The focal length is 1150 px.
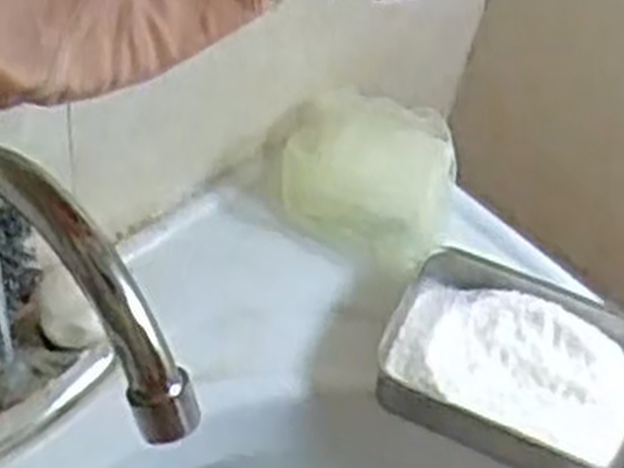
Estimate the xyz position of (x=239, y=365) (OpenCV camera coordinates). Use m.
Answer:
(-0.040, 0.072, 0.638)

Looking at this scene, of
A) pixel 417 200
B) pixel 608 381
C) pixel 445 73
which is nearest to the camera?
pixel 608 381

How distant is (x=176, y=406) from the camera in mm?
408

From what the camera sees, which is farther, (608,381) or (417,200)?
(417,200)

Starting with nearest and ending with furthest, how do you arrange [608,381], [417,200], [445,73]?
[608,381], [417,200], [445,73]

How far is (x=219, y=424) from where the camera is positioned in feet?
2.062

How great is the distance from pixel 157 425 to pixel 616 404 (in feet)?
0.943

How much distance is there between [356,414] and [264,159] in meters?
0.186

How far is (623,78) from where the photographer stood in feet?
2.496

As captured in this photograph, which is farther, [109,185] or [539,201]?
[539,201]

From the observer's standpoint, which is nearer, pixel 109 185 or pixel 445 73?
pixel 109 185

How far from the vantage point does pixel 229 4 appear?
349mm

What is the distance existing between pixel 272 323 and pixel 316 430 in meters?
0.065

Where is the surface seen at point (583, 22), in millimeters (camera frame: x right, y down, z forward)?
(178, -139, 753)

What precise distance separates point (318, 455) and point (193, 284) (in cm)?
11.7

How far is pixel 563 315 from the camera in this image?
62.6 centimetres

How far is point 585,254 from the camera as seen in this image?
2.740 feet

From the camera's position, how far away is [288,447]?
64.0 centimetres

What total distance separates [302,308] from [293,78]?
0.151 meters

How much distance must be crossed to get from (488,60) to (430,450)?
298mm

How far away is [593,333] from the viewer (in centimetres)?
62.7

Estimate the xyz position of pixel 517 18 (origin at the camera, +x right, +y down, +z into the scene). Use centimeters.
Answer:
(13.8, -14.4, 76.7)

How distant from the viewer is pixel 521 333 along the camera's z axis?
622 mm
